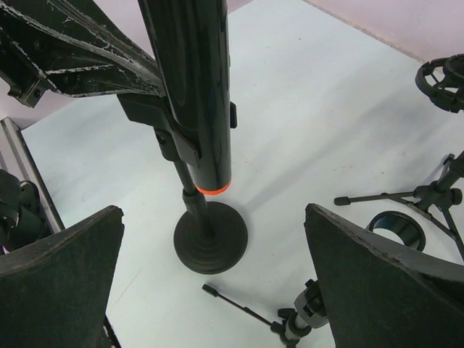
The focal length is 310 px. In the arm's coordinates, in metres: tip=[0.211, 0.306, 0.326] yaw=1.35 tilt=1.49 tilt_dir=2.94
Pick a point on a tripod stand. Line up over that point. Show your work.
Tripod stand: pixel (456, 92)
Where the gripper would land: (250, 322)
Offset right in the image ≈ 0.242 m
Offset up in the image ≈ 0.192 m
Image right, in the arm's axes = (cos(yaw), sin(yaw)) = (cos(1.35), sin(1.35)) = (0.219, 0.976)
Image up, in the arm's axes = (-sin(yaw), cos(yaw)) = (-0.976, 0.219)
Move = offset right × image right + offset up × image up = 0.242 × (0.219, 0.976) + 0.192 × (-0.976, 0.219) = (-0.134, 0.278) m
Target = tip + move = (0.211, 0.306) + (-0.134, 0.278) = (0.077, 0.584) m
Distance to move = √((-0.134)² + 0.278²) = 0.309 m
Lined up to begin with (within 0.02 m)? 0.309 ≥ 0.02, so no
